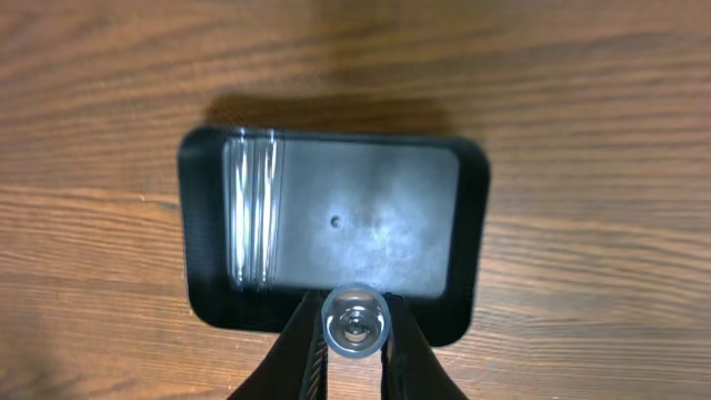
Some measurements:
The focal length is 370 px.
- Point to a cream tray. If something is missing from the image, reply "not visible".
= not visible
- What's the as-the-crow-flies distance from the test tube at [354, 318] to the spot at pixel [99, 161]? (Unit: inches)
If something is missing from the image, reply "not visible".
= 10.5
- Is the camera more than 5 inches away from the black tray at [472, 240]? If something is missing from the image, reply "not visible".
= Yes.
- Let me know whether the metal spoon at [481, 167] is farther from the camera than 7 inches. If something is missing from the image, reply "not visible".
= not visible
